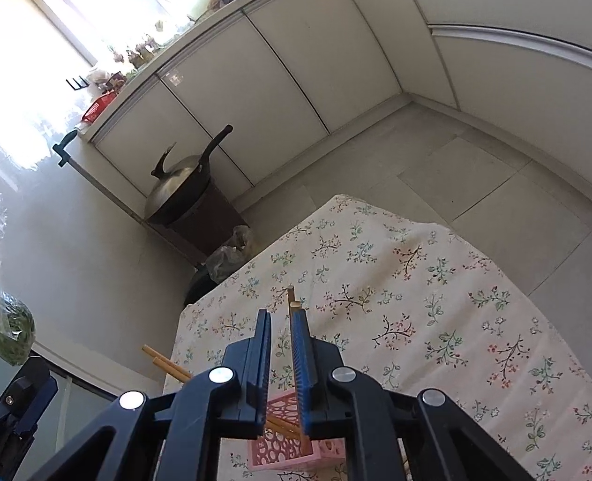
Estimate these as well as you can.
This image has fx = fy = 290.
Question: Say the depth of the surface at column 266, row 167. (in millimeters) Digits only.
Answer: 1219

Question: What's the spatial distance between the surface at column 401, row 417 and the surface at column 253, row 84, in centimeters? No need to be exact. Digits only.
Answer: 115

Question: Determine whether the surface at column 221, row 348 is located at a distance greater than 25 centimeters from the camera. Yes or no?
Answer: yes

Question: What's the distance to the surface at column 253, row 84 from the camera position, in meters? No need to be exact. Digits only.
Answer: 0.99

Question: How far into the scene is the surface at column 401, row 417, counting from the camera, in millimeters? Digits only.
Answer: 61

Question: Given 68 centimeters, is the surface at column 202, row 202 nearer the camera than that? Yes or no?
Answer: no

